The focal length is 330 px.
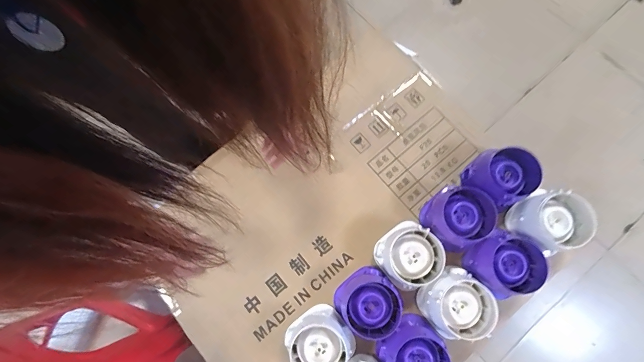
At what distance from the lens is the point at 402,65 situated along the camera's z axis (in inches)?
34.89

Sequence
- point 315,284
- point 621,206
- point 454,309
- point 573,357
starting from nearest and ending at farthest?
point 454,309, point 315,284, point 573,357, point 621,206

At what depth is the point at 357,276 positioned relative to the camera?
29.83 inches

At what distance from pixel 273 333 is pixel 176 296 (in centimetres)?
24.8

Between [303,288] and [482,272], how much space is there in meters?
0.404

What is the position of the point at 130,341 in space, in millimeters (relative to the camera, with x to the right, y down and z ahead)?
(-478, 400, 813)

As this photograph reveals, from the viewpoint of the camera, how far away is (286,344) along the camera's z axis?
0.720 meters

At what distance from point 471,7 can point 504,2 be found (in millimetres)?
265

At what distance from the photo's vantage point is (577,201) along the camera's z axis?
0.718m

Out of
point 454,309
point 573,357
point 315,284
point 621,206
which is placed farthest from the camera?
point 621,206

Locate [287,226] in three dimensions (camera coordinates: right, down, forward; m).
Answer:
(-0.084, 0.113, 0.802)

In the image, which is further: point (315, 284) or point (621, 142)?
point (621, 142)

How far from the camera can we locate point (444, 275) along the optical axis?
2.455 feet

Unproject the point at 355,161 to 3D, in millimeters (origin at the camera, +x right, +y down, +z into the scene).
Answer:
(85, -49, 828)

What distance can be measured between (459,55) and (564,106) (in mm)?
760

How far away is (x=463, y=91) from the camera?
3.575 ft

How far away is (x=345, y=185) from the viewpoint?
81.9 centimetres

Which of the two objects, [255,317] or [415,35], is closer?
[255,317]

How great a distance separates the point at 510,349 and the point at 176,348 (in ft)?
3.223

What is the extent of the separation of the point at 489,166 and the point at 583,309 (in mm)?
637

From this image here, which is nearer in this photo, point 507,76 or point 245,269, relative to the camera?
point 245,269

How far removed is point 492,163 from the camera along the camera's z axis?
0.756 meters

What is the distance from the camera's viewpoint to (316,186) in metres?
0.819
